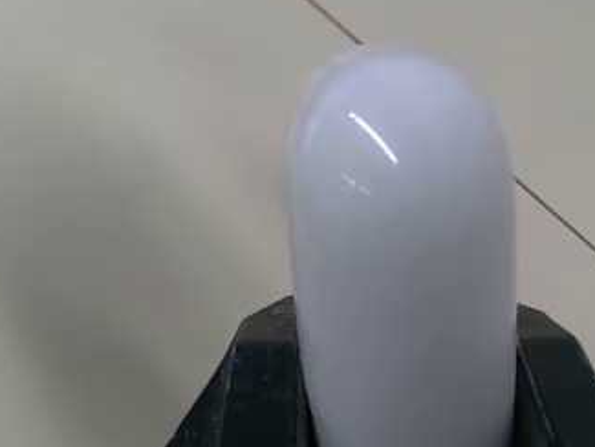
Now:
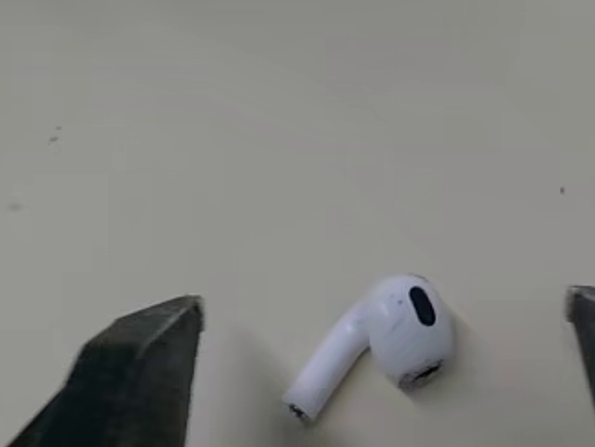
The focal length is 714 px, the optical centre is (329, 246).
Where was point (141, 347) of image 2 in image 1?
on the gripper
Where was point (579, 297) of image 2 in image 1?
on the gripper
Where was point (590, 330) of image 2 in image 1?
on the gripper
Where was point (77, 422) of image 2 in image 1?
on the gripper
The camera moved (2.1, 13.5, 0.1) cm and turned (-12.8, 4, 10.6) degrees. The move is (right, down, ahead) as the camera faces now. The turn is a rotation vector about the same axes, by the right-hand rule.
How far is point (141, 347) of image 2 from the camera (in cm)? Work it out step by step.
Match in image 1: it moves with the camera, so can't triangulate
Depth by eye ≈ 7.5 cm
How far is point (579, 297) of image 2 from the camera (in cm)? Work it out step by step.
Match in image 1: it moves with the camera, so can't triangulate
Depth by eye ≈ 9.5 cm
